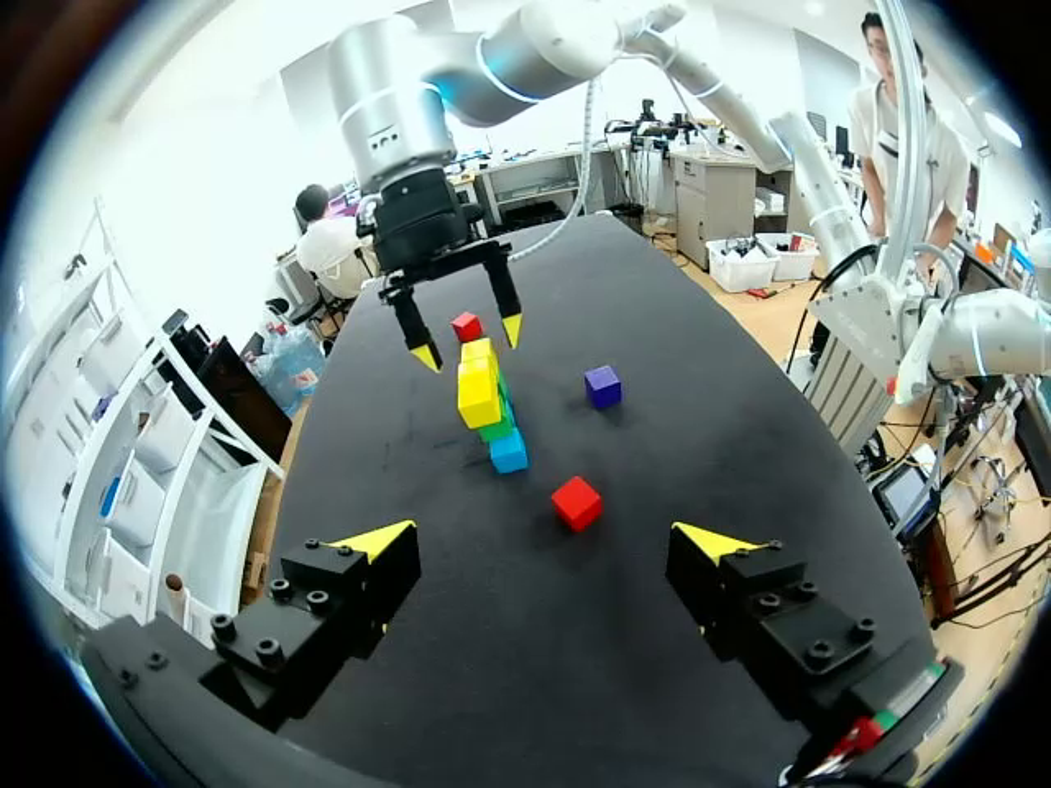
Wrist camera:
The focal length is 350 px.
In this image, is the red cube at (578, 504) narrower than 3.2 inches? Yes.
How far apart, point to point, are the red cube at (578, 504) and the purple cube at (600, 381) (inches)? About 6 inches.
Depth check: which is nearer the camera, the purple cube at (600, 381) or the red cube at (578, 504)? The red cube.
